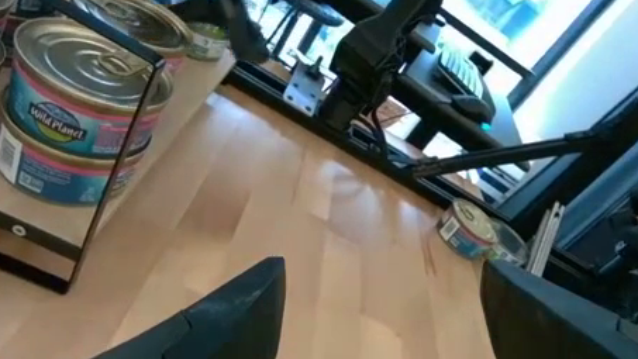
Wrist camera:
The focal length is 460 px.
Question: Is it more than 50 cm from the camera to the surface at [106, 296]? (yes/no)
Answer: No

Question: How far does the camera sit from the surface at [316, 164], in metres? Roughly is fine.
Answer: 0.60 m

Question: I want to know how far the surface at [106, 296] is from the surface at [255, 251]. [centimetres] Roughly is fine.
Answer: 14 cm

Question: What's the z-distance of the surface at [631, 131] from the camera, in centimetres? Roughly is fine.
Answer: 62 cm

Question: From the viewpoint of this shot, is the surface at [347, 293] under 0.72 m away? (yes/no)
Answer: Yes

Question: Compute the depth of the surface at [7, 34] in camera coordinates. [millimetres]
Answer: 289 mm

